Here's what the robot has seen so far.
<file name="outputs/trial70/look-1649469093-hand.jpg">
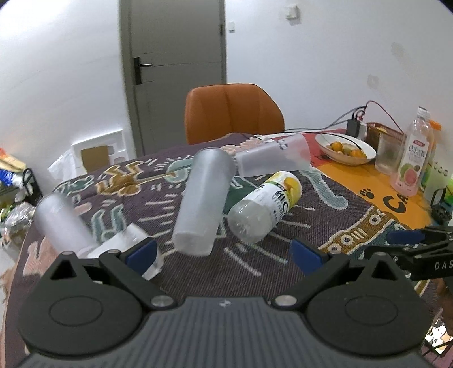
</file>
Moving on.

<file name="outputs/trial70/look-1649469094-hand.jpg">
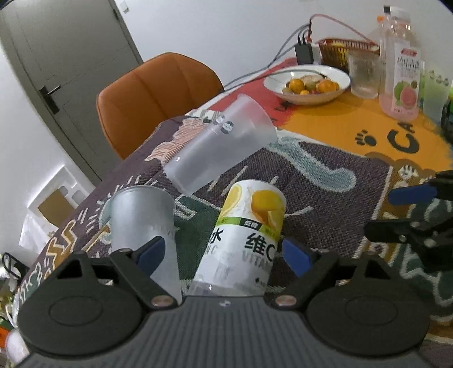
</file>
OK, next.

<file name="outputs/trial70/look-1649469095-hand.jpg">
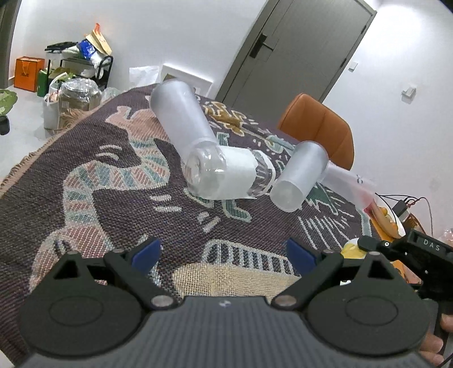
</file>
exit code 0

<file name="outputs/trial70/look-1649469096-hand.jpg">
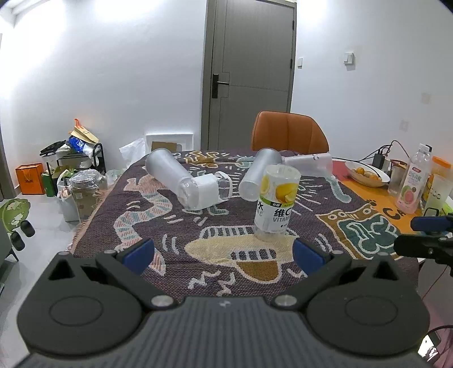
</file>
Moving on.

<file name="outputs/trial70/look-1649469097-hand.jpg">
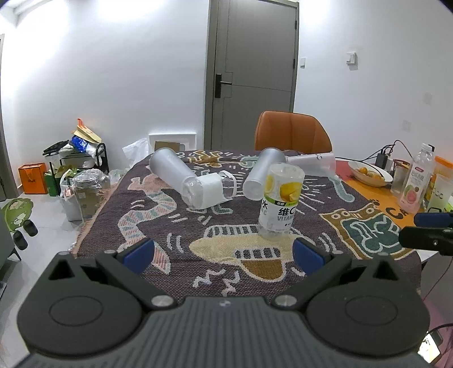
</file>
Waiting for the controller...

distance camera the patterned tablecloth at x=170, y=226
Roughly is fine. around 37 centimetres
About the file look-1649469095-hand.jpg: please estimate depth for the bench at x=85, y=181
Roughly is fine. around 19 centimetres
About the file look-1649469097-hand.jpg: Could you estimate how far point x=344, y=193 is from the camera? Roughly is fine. around 51 centimetres
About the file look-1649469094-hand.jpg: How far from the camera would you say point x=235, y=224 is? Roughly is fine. around 17 centimetres
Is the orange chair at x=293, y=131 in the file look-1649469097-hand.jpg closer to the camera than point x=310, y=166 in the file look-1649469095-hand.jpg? no
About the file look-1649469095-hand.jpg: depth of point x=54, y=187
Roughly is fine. around 17 centimetres
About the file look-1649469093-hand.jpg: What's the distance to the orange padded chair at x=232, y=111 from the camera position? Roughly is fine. around 86 centimetres
